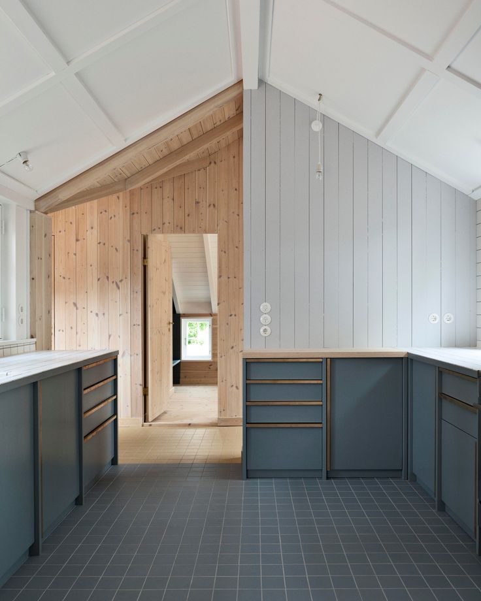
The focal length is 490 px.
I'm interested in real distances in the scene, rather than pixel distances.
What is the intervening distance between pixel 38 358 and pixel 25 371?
31.3 inches

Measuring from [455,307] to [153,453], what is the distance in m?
2.56

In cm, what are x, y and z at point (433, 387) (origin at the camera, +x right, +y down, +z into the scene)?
(111, 50, 285)

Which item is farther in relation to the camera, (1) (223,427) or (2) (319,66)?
(1) (223,427)

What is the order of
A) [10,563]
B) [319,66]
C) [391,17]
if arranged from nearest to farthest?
[10,563] → [391,17] → [319,66]

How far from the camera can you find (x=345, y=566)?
7.11 ft

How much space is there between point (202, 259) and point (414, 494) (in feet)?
13.3

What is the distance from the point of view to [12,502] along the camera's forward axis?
2023mm

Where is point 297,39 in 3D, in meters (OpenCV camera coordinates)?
(0.35, -1.61, 3.05)

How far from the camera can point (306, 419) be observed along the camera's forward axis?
3301mm

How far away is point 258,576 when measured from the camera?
208 cm

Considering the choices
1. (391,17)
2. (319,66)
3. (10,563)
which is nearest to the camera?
(10,563)

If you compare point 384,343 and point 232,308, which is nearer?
point 384,343

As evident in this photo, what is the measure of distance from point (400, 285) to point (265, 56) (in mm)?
1858

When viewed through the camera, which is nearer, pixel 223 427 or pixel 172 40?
pixel 172 40

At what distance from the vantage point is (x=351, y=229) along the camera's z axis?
363cm

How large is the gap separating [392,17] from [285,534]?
8.58 feet

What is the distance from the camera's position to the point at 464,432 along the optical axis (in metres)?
2.44

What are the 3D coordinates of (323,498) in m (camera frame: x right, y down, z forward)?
(0.50, 1.19, 2.96)

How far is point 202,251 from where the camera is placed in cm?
620

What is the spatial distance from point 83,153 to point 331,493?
9.18 ft

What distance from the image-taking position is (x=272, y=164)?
12.0 ft

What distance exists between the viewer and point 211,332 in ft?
24.6
